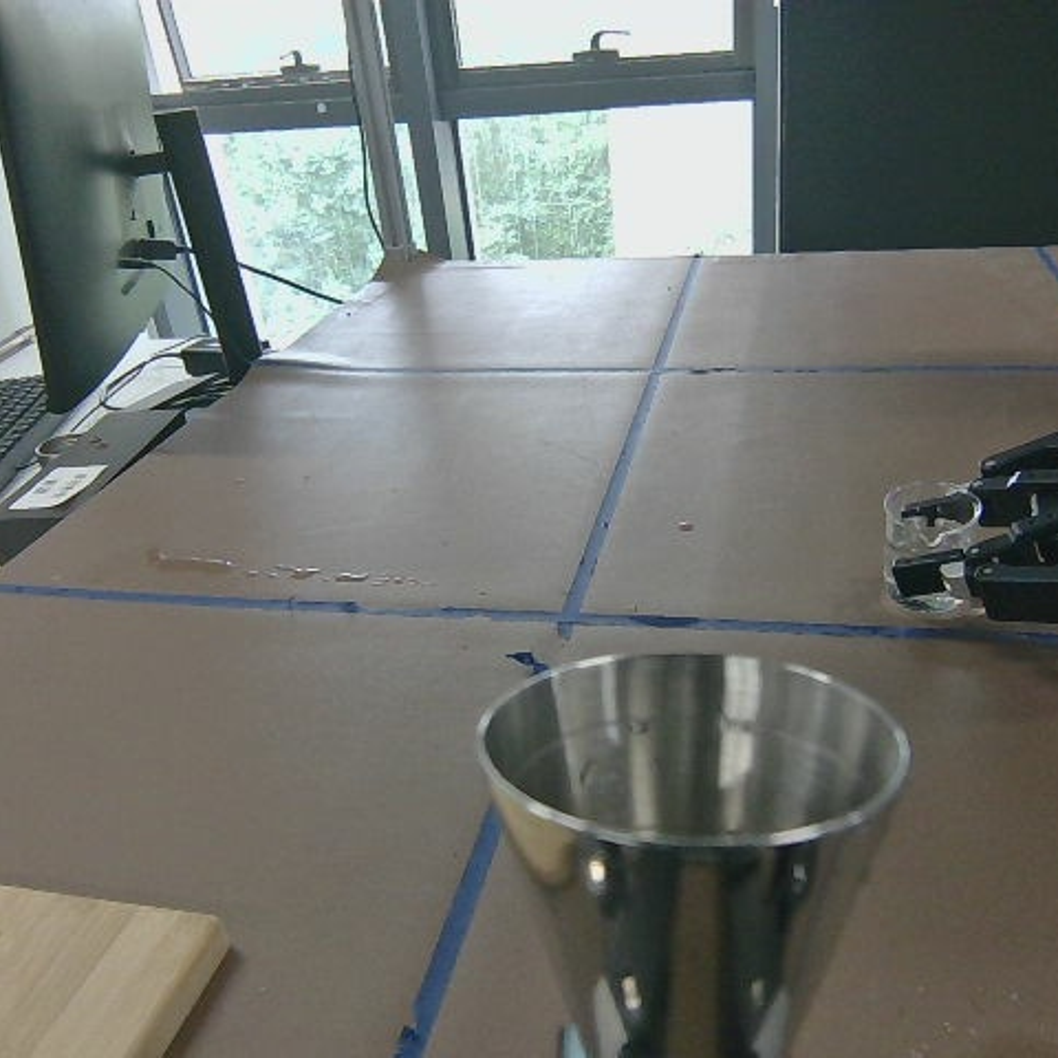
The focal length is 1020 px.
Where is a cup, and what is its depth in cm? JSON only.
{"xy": [918, 534], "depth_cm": 56.0}
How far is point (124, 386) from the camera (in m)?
1.281
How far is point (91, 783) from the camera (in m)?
0.496
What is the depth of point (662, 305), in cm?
110.1
